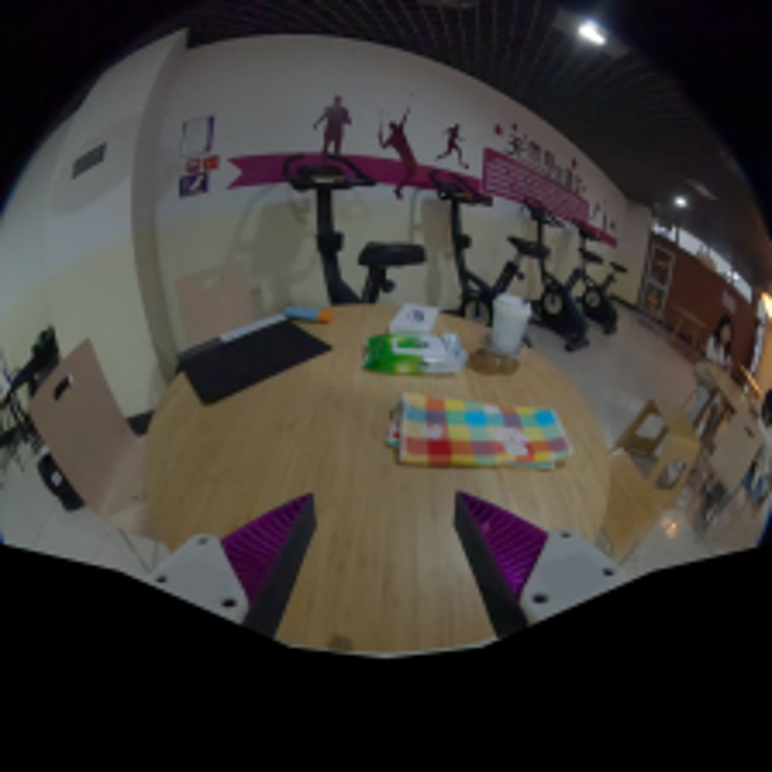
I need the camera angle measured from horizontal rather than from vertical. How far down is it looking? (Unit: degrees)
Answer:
35 deg
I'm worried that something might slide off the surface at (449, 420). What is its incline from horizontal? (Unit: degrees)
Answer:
2 deg
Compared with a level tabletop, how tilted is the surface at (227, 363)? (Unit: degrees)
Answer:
4 deg
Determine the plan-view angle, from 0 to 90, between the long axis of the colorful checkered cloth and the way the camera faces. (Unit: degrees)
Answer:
89 deg
